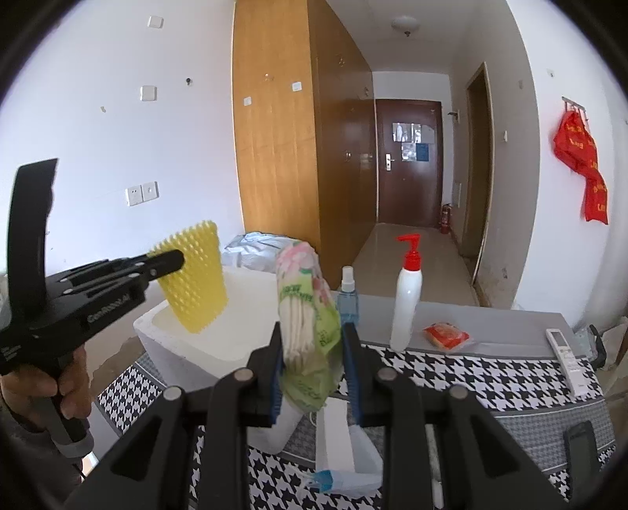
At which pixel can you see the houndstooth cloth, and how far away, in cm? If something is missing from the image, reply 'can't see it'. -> (451, 372), 31.9cm
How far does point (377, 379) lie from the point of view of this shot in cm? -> about 7.5cm
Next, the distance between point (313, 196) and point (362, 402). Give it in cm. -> about 142.2cm
